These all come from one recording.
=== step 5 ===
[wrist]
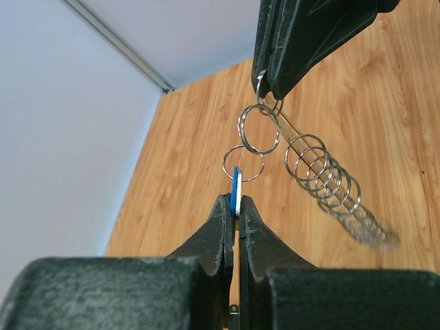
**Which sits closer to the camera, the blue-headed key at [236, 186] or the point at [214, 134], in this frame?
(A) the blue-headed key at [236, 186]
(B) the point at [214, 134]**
A

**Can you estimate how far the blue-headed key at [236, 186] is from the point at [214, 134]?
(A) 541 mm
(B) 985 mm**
A

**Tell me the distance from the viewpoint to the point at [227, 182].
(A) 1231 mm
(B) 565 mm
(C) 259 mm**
B

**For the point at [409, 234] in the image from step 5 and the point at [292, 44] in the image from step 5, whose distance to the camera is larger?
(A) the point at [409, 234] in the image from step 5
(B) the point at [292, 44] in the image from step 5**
A

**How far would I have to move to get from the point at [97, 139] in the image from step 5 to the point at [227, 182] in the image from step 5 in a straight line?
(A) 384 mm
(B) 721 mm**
A

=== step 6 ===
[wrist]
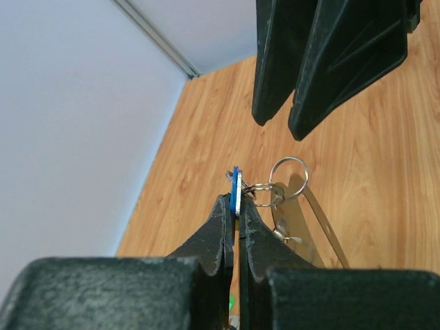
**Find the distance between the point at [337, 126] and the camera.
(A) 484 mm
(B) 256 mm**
A

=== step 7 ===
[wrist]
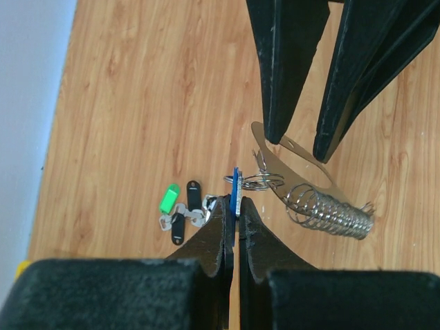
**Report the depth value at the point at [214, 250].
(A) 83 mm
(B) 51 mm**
A

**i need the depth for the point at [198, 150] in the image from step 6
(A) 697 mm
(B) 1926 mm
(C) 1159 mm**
A

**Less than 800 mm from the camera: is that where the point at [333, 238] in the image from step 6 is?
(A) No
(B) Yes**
B

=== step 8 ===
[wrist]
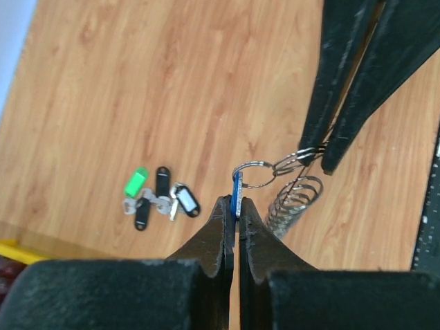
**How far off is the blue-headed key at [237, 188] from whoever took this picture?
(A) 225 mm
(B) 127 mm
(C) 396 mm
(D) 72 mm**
B

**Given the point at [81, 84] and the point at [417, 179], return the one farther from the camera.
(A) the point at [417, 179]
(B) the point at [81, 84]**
B

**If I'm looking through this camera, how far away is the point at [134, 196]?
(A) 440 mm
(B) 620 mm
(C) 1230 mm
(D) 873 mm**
A

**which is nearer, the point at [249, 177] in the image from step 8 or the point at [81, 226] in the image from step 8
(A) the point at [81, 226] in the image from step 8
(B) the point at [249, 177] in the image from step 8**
B

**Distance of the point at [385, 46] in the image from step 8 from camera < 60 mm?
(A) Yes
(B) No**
B

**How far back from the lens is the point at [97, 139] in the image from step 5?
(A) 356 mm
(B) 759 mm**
B

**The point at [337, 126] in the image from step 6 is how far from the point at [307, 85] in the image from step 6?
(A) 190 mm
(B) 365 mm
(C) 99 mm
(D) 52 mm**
B

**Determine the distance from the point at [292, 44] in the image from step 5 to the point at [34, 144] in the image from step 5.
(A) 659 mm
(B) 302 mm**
A

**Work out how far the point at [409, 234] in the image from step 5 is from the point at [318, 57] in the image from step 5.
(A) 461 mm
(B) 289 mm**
B

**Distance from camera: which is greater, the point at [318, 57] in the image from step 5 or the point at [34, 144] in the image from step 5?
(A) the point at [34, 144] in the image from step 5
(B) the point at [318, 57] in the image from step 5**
A

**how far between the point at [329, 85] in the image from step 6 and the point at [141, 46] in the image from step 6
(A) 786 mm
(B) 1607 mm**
A

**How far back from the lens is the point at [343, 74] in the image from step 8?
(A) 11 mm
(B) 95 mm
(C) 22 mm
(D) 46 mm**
B

